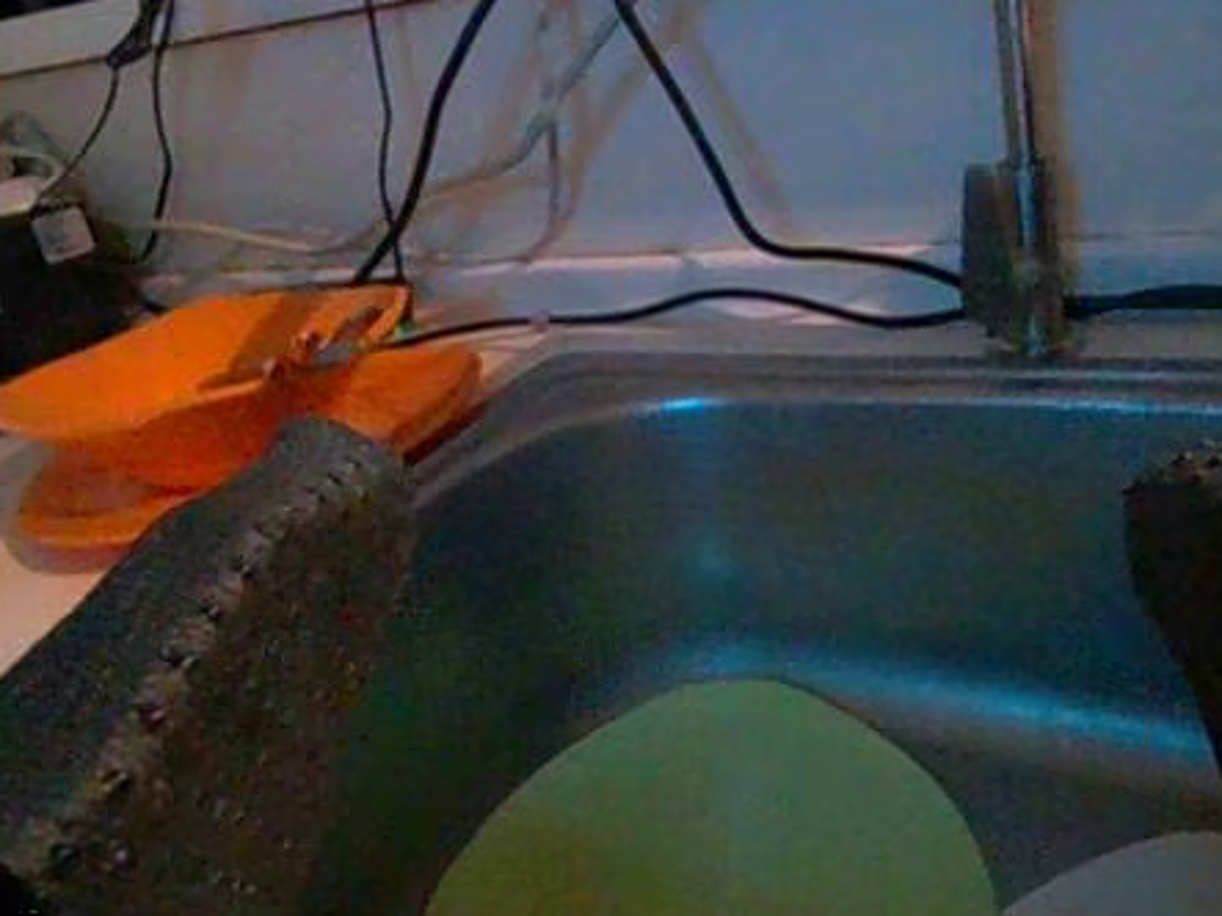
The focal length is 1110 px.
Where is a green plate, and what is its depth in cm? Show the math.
Position in the image: (732, 878)
Endpoints: (451, 870), (986, 870)
Apparent size = 986 - 451 = 535 px
Actual size ~ 23.0 cm
Depth = focal length * actual size / apparent size = 1110 * 23.0 / 535 = 47.7 cm
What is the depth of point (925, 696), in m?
0.536
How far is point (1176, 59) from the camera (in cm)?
48.0
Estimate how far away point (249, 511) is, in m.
0.077
